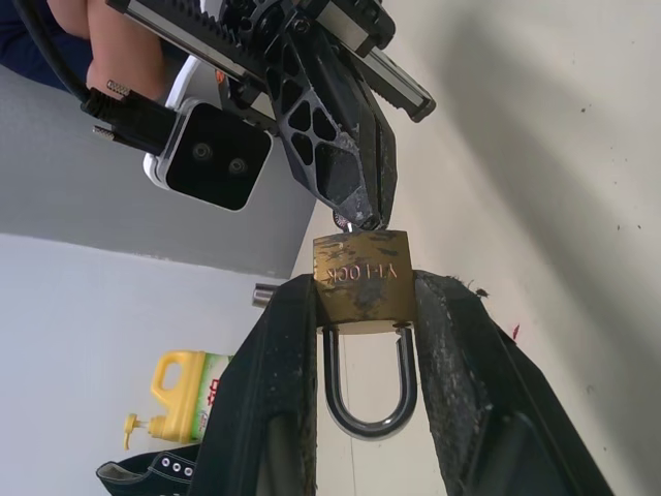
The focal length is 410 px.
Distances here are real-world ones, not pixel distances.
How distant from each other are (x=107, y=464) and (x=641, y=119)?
0.569 metres

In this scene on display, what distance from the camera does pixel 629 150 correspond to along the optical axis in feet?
0.450

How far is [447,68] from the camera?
0.277 metres

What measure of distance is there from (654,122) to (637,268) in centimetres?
4.8

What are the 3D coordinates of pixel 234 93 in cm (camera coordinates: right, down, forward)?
(-3.5, -5.8, 15.1)

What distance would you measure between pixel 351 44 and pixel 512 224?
11.2cm

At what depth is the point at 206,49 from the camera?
13.1cm

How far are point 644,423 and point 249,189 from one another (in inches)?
6.61

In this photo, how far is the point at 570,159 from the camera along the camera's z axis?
0.162m

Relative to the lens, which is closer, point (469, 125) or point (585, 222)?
point (585, 222)

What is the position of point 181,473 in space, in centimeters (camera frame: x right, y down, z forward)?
(-15.9, 24.1, 43.1)

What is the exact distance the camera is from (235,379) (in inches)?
2.60

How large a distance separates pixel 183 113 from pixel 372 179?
0.106 metres

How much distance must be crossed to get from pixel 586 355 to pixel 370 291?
0.320 feet

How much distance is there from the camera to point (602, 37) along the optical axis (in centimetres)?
15.6

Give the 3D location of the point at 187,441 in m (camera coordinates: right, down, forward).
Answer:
(-0.173, 0.233, 0.489)

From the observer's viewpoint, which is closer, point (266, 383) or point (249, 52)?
point (266, 383)

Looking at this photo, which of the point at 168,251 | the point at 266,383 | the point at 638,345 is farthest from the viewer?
the point at 168,251

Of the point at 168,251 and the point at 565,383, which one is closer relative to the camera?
the point at 565,383

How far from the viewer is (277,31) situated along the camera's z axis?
123 mm

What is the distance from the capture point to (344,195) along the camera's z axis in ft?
0.370

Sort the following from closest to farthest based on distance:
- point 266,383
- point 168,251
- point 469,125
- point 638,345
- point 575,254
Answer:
point 266,383 → point 638,345 → point 575,254 → point 469,125 → point 168,251

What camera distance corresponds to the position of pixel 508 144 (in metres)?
0.202
